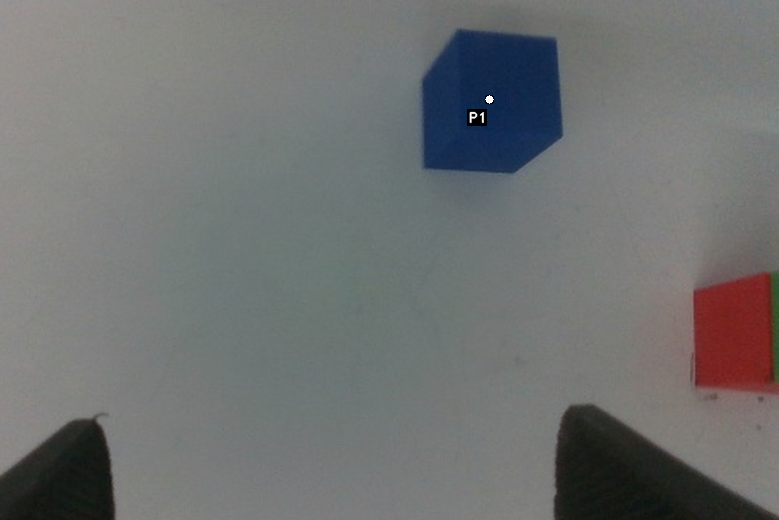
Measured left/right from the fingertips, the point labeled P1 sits 0.079 m right.
